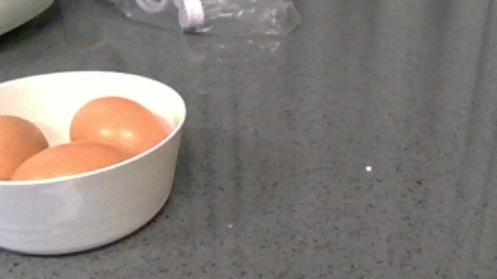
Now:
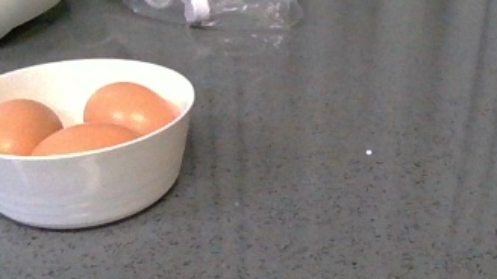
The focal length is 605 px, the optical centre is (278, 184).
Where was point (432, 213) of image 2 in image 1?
[435, 235]
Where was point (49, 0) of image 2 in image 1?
[38, 6]
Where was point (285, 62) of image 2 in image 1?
[282, 71]
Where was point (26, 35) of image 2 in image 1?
[15, 41]
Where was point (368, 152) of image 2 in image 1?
[368, 168]
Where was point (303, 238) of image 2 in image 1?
[300, 265]
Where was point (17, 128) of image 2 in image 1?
out of view
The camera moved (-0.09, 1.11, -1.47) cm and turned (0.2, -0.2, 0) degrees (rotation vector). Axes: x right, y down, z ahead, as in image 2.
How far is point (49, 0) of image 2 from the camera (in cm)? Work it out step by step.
In image 1: (38, 6)
Lens distortion: small
Without the rotation = (38, 6) rotated by (-0.2, 0.2, 0) degrees = (41, 9)
Parallax in y = 9 − 0 = 9 px, too small to triangulate
Depth by eye ≈ 54.8 cm
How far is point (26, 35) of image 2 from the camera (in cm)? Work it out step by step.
In image 1: (15, 41)
Lens distortion: small
Without the rotation = (15, 41) rotated by (-0.2, 0.2, 0) degrees = (18, 43)
Parallax in x = 18 − 26 = -8 px, too small to triangulate
Depth by eye ≈ 54.6 cm
